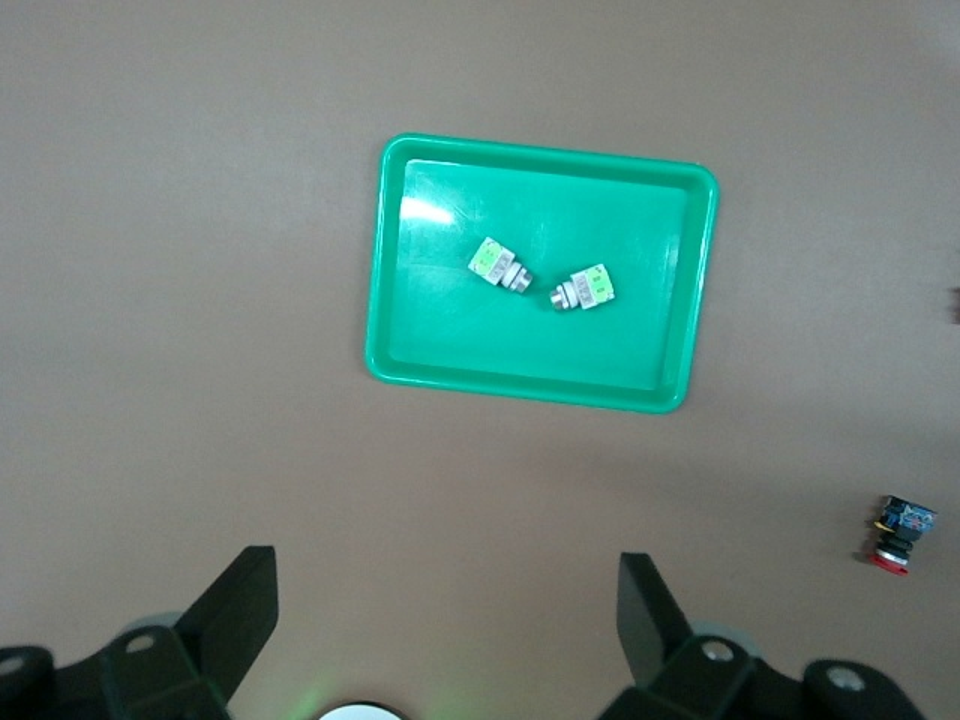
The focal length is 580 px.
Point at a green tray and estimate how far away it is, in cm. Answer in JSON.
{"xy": [572, 210], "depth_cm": 60.2}
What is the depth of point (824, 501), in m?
0.644
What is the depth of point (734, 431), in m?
0.634
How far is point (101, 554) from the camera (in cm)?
68.0
